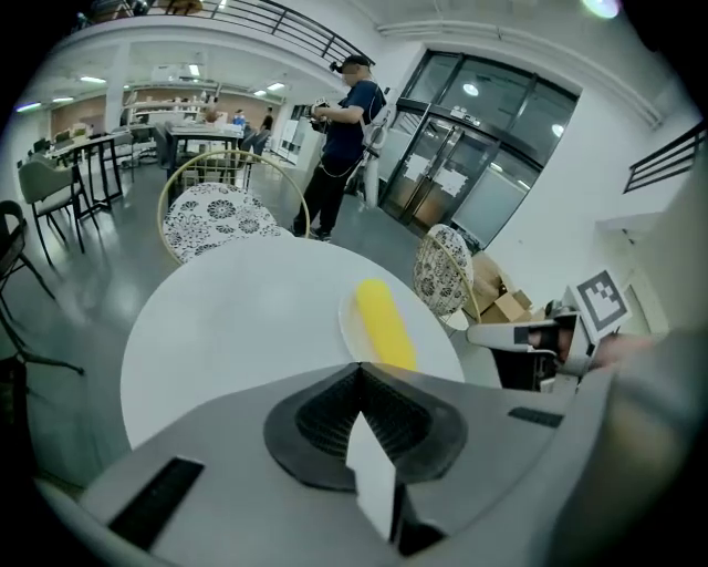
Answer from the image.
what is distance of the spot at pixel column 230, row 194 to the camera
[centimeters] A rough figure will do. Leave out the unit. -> 51
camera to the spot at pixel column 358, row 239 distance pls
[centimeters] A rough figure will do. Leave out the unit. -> 215
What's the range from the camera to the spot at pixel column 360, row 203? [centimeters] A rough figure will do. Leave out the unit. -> 340
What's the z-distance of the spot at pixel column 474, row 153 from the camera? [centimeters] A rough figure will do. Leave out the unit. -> 226
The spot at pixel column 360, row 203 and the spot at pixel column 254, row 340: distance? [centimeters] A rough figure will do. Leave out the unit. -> 370
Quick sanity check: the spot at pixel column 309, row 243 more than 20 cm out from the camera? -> Yes.
